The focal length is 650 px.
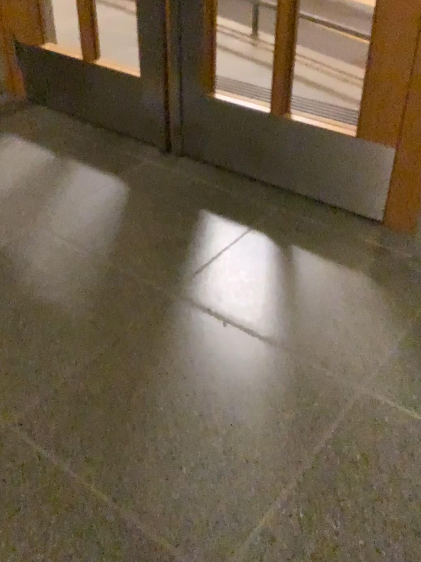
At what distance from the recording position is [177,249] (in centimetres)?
235

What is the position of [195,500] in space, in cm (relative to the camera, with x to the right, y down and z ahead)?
(-4, 51, 156)

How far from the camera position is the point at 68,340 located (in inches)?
78.2

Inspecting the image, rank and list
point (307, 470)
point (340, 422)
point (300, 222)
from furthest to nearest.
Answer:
point (300, 222), point (340, 422), point (307, 470)

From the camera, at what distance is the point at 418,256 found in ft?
7.44

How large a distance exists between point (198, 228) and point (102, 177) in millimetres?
591

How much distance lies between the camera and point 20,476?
1604 mm

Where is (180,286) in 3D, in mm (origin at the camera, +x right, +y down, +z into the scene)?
(-102, 17, 2191)

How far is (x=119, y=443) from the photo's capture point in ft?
5.53

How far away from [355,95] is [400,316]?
6.24 ft

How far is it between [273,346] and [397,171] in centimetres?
84

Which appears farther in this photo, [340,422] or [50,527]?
[340,422]

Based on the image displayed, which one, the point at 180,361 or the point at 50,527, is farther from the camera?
the point at 180,361

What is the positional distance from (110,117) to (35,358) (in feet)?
5.09

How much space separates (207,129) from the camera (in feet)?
9.14

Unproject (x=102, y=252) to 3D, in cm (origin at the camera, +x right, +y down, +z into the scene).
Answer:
(-39, -10, 234)

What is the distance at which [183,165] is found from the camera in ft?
9.41

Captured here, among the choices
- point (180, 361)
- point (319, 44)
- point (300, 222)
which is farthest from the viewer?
point (319, 44)

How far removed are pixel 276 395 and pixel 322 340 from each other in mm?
267

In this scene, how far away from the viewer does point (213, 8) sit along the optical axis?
2.51 metres

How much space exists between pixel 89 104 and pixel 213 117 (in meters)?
0.75

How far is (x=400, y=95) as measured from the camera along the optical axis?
2166mm

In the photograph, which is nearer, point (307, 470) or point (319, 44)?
point (307, 470)
